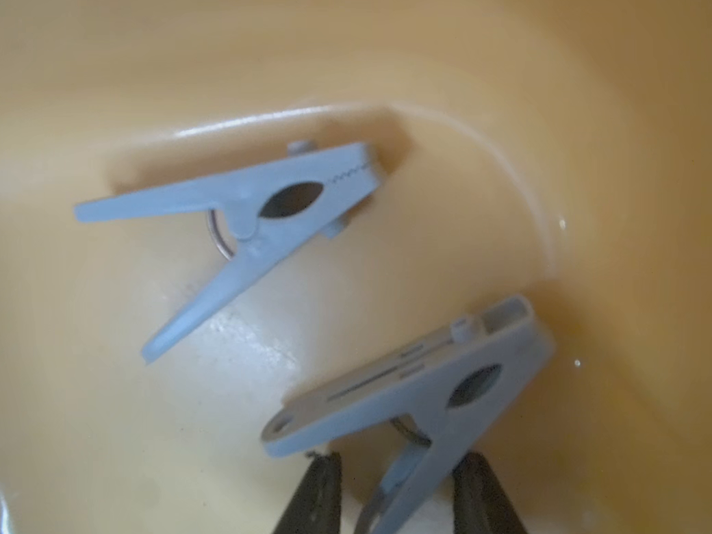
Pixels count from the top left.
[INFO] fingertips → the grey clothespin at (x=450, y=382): 3 centimeters
